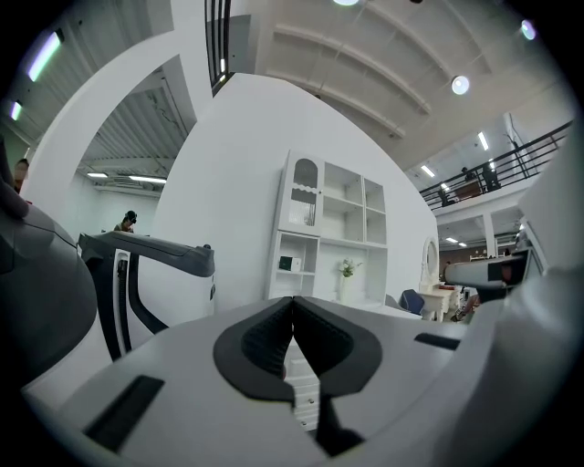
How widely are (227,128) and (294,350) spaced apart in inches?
71.64

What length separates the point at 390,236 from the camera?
59.24 inches

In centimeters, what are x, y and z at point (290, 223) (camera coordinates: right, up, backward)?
(-0.7, 5.9, -87.4)

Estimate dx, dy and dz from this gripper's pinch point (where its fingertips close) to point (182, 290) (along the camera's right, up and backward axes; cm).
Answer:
(-42.1, -16.7, -30.8)

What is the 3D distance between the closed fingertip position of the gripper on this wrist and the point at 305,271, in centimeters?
85.6

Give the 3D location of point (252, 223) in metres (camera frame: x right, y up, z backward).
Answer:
(-0.311, 0.066, -1.065)

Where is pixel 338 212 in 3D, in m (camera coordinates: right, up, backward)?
(0.456, 0.196, -1.286)

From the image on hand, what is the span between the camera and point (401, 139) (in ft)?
16.484

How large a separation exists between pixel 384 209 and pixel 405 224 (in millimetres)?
879

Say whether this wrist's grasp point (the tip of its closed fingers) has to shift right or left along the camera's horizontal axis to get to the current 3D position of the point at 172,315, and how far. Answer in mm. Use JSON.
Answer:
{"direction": "left", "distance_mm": 452}

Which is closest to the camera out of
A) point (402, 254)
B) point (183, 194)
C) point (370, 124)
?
point (183, 194)

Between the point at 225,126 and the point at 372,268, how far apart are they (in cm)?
208.8

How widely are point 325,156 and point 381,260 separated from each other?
1.237 metres

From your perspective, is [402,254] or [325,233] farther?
[402,254]

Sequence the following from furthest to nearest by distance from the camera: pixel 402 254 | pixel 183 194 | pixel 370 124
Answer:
pixel 370 124
pixel 402 254
pixel 183 194

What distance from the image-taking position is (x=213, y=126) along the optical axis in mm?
1113

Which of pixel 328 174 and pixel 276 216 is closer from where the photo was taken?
pixel 276 216

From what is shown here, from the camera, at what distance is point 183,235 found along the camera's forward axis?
2.978 ft

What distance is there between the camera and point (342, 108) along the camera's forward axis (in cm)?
414.7

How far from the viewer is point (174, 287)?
0.398 metres

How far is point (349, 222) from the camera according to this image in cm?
123.9

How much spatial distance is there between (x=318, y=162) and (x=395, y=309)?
4.464 feet

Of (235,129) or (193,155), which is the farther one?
(235,129)

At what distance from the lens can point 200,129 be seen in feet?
3.515

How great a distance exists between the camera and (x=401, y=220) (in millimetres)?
1630

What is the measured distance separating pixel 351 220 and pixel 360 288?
0.690m

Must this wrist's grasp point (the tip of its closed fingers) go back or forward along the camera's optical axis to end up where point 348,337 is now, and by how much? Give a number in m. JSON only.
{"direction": "back", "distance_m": 0.055}
